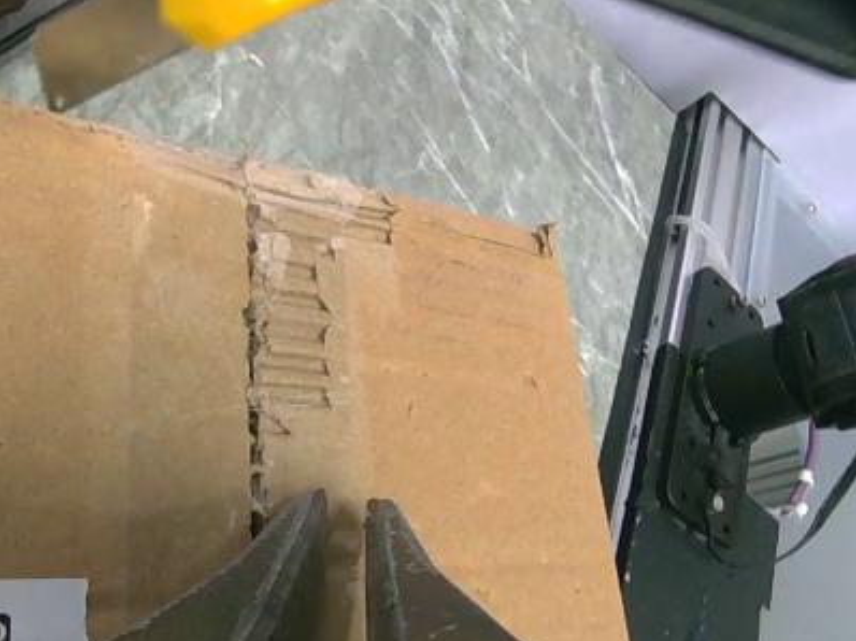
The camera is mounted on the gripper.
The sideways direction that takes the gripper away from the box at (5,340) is right.
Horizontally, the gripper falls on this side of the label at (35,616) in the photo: right
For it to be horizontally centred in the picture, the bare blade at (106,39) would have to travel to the right.
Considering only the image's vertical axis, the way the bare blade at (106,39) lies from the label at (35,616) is up.
